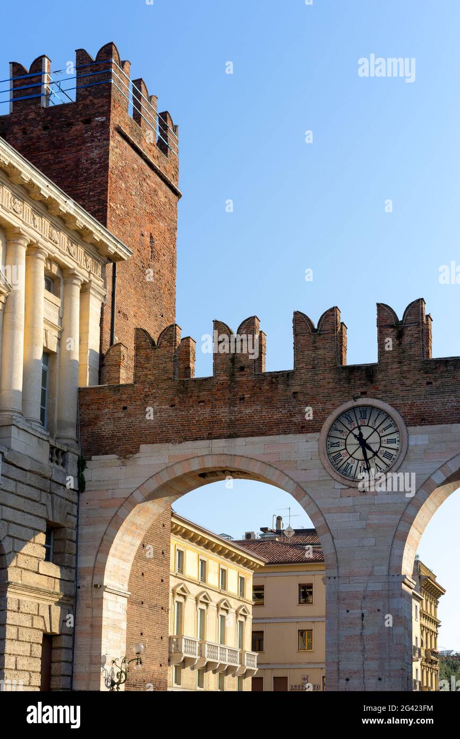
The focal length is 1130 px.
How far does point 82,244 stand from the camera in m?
29.3

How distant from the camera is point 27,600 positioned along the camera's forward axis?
2528cm

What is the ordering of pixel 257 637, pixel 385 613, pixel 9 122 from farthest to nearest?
pixel 257 637 → pixel 9 122 → pixel 385 613

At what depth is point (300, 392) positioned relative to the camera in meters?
27.4

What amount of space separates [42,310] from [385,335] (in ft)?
27.1

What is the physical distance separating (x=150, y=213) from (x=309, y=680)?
42.8 metres

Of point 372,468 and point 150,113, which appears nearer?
point 372,468

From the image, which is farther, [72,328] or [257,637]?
[257,637]

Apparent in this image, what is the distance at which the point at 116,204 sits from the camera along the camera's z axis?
31984 mm

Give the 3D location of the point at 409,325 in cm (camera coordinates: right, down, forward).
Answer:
(429, -105, 2712)

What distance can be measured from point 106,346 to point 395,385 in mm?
8030

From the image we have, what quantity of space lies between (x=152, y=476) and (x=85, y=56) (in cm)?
1346

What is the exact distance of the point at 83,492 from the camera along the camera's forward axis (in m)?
28.0

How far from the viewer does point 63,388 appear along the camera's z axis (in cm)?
2833

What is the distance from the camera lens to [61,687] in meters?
26.2

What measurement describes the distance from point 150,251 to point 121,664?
1247 centimetres

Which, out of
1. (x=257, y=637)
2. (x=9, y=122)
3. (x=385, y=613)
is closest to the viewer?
(x=385, y=613)

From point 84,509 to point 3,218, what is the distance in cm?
734

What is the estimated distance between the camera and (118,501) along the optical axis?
27.7 metres

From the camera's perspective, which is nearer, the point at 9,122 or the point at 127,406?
the point at 127,406

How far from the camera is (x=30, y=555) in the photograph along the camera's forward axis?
83.6 ft

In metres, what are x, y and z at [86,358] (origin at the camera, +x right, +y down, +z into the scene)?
(-3.67, -0.28, 29.05)

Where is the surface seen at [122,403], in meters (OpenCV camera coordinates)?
(-2.71, 0.85, 28.53)
